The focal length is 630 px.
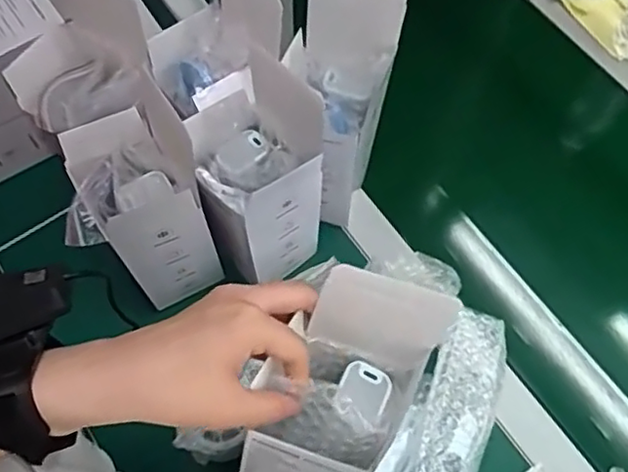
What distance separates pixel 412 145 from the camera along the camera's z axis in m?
1.083

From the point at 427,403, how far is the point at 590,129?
48.4 centimetres

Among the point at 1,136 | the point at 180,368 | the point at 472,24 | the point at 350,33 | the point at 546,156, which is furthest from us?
the point at 546,156

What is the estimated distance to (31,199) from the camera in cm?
67.0

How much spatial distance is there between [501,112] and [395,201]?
0.245 metres

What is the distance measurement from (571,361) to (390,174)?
58.8cm

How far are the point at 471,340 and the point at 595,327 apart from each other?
0.593m

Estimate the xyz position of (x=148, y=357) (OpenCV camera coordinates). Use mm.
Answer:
(-80, 59, 301)

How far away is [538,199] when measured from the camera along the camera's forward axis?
103.7cm

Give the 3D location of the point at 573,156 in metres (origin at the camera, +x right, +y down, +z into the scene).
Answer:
(0.404, -0.124, 0.993)

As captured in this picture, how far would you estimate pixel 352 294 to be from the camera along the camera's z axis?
0.331 m

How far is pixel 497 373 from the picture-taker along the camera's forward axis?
1.698 ft

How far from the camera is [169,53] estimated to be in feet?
1.592

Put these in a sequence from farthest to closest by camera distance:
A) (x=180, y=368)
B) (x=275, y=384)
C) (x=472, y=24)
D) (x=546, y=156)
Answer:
(x=546, y=156)
(x=472, y=24)
(x=275, y=384)
(x=180, y=368)

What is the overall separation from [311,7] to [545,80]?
1.958 feet

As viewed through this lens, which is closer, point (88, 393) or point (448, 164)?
point (88, 393)

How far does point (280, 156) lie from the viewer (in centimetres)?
46.5

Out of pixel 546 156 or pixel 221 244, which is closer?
pixel 221 244

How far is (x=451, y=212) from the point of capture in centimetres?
111.0

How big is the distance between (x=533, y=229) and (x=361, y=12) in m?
0.697

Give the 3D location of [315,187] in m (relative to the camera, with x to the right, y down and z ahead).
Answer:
(0.001, -0.037, 0.480)

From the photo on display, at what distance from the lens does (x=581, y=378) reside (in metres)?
0.579

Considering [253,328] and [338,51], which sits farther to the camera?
[338,51]
